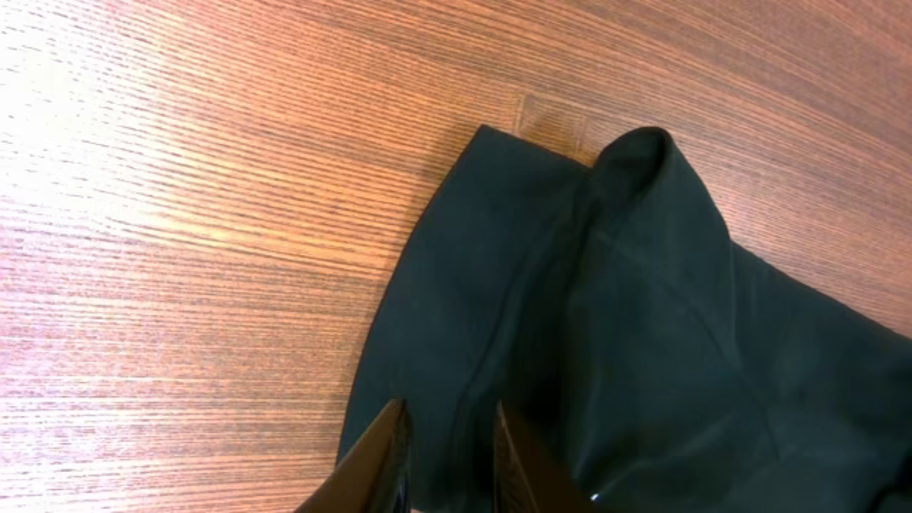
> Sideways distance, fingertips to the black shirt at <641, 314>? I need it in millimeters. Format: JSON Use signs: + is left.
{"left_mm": -103}
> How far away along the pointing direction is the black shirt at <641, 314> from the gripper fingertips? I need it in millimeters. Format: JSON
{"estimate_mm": 146}
